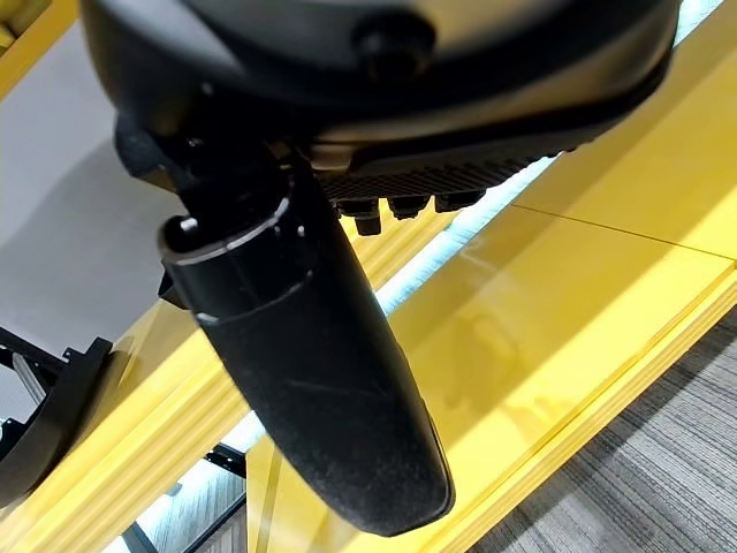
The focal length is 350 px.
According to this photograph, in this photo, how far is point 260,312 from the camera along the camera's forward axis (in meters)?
0.061

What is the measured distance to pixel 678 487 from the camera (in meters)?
0.447

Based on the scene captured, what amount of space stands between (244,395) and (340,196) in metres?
0.048

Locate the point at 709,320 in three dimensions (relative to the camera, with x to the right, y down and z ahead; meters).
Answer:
(0.409, 0.042, 0.407)

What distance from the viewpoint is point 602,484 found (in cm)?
50.3

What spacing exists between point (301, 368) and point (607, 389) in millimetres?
467

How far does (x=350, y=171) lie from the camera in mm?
67

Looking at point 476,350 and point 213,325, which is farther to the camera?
point 476,350

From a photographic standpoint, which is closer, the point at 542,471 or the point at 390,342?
the point at 390,342

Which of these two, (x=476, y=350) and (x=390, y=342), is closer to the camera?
(x=390, y=342)

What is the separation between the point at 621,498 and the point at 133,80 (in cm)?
66.9

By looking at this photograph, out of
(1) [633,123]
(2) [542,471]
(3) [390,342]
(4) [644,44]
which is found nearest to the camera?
(4) [644,44]

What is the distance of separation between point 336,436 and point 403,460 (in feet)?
0.060

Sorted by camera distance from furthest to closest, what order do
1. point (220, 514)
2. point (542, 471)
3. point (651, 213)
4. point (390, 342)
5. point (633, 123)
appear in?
point (220, 514) > point (633, 123) > point (651, 213) > point (542, 471) > point (390, 342)

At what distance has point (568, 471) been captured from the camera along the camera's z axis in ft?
1.779

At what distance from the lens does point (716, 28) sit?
2.261 ft

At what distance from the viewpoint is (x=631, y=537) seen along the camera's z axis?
1.467ft

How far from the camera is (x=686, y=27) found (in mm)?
730

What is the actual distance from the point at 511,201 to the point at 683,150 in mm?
288

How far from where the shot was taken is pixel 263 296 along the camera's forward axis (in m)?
0.060

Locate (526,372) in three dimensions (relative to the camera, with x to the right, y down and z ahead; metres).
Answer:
(0.224, 0.122, 0.485)

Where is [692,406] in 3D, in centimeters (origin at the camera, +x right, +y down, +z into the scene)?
(47.2, 17.5, 49.4)

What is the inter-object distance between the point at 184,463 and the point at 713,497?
61.4 cm
